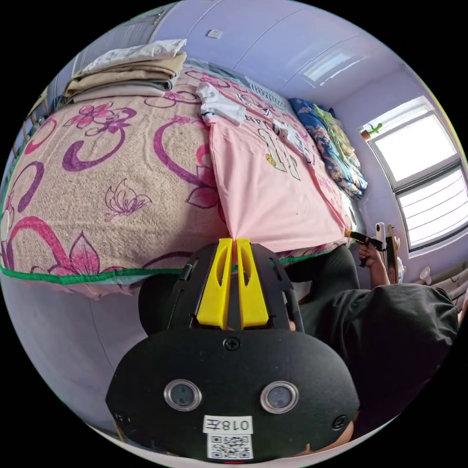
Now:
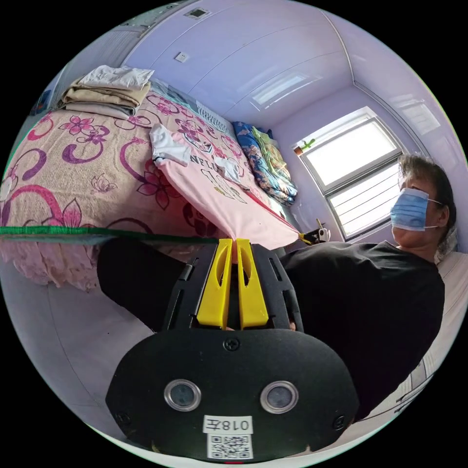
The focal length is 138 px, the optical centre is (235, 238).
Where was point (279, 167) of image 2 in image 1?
[350, 154]
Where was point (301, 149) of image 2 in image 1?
[368, 133]
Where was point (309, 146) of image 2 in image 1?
[377, 131]
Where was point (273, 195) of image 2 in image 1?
[344, 188]
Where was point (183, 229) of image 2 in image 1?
hidden
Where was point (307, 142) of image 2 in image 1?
[374, 126]
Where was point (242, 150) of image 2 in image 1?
[307, 131]
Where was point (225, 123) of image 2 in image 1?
[282, 100]
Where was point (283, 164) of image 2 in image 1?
[352, 149]
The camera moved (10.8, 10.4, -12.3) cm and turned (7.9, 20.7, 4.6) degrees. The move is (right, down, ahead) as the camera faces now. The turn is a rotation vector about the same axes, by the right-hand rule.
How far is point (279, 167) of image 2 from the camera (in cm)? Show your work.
Match in image 1: (350, 154)
Lens distortion: too large to triangulate
Depth by eye ≈ 137.7 cm
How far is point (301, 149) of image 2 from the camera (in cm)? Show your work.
Match in image 1: (368, 133)
Lens distortion: too large to triangulate
Depth by eye ≈ 167.3 cm
